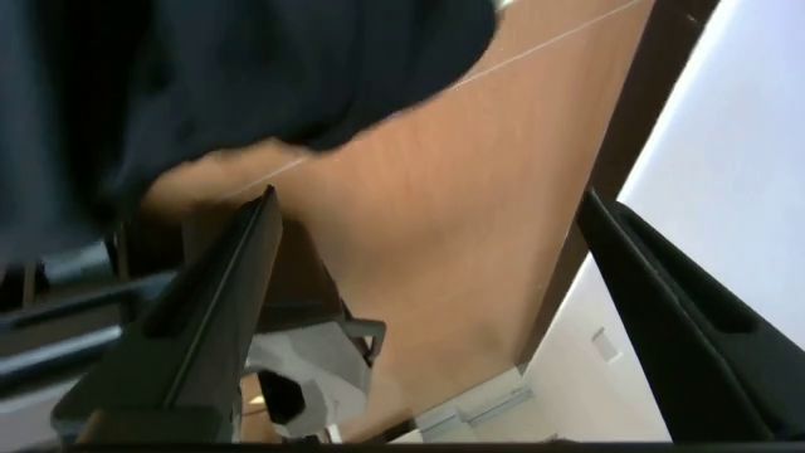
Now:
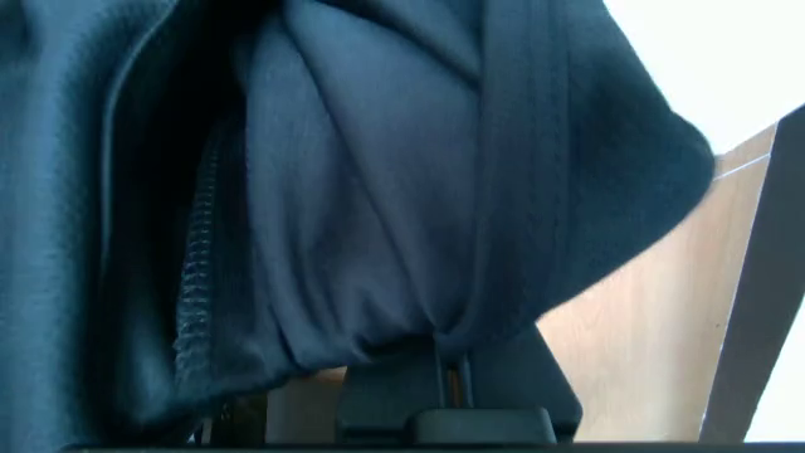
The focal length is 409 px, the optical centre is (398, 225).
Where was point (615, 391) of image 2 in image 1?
[503, 218]
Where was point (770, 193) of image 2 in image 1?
[650, 34]
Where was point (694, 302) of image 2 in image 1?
[575, 139]
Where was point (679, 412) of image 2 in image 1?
[551, 233]
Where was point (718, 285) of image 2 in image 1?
[596, 123]
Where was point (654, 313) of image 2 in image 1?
[541, 149]
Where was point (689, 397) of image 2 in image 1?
[560, 221]
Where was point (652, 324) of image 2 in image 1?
[538, 158]
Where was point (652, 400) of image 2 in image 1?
[531, 225]
